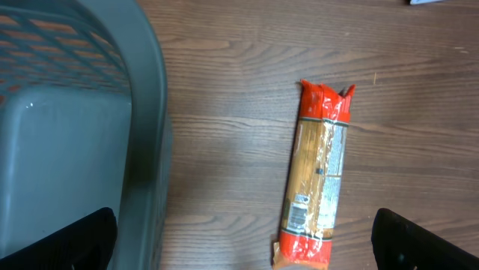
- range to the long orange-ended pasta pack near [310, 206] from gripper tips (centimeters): 31.0
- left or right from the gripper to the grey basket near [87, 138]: left
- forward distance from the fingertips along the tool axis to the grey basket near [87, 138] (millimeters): 252
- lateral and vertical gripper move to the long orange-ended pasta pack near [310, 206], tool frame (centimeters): 10.8 right; 19.1 down
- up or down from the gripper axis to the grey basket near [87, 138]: down
